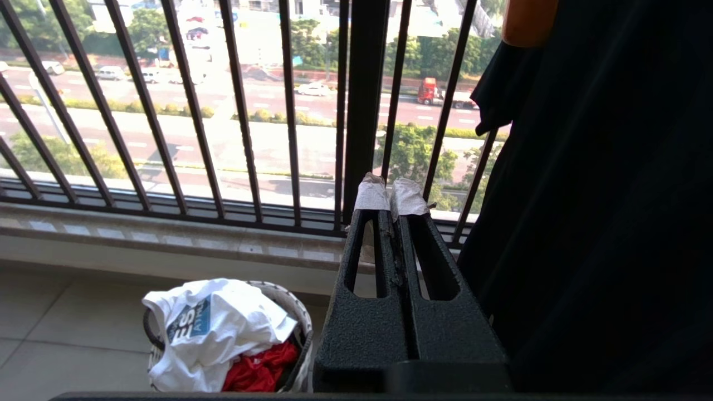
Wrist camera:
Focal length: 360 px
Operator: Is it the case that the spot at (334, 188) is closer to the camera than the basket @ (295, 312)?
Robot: nope
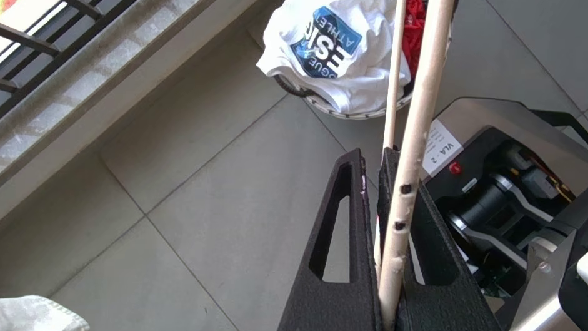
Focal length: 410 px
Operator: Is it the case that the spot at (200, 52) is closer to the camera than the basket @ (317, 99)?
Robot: nope
